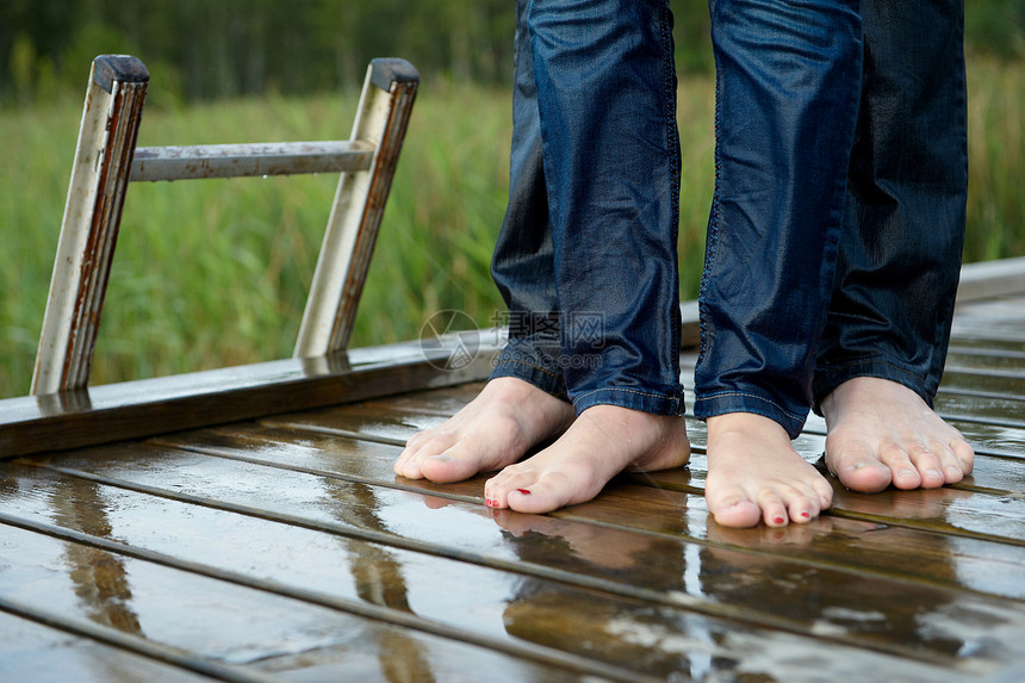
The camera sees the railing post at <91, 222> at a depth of 2.08 metres.
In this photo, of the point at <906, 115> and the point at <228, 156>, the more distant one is the point at <228, 156>.
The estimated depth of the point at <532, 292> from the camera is 2.00 metres.
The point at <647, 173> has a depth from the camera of 1.81 metres.
